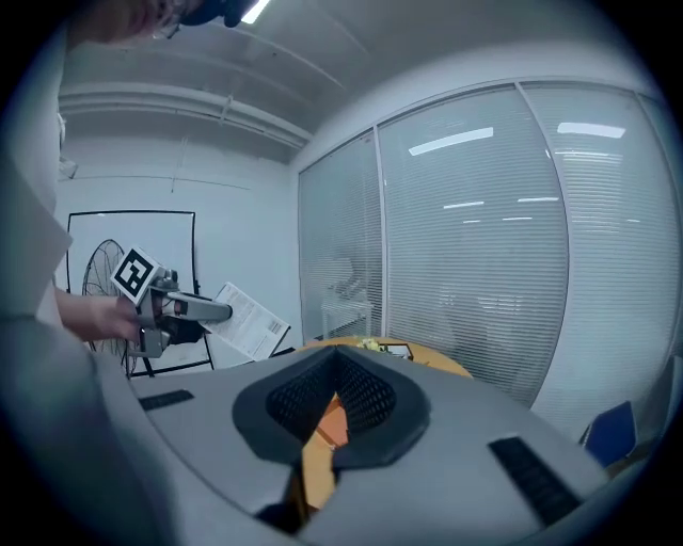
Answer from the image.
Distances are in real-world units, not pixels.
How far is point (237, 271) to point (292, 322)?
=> 0.87 m
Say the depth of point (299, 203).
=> 1.81 m
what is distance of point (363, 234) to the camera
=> 1.23 m
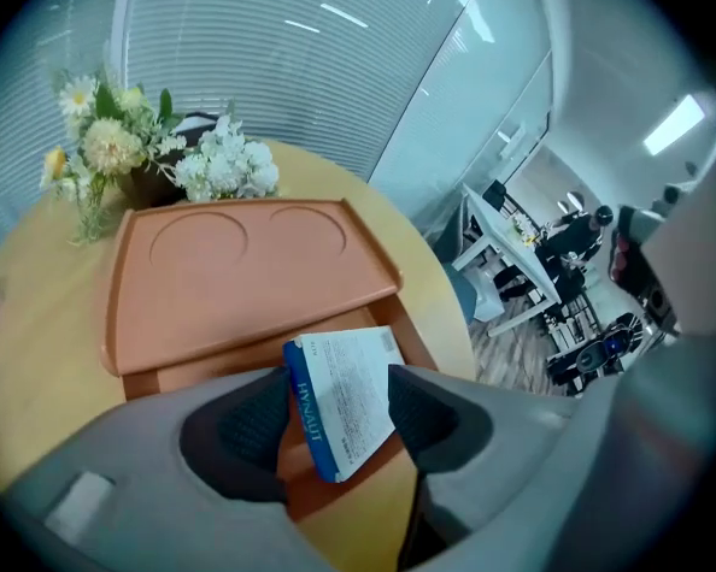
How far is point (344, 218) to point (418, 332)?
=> 0.16 m
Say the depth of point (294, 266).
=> 0.15 m
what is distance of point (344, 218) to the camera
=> 0.21 m
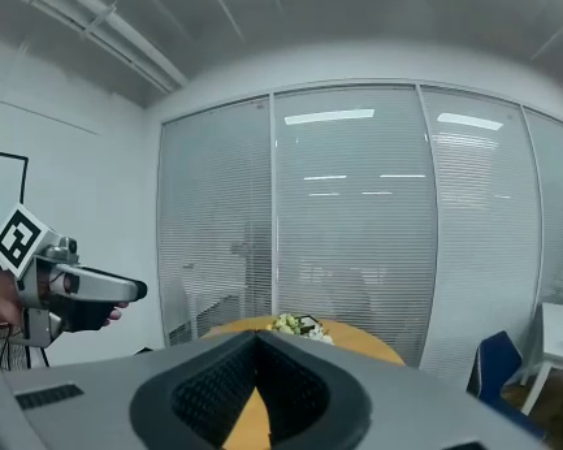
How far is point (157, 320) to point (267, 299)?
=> 1.13 m
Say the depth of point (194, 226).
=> 1.49 m
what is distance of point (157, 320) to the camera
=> 1.51 m
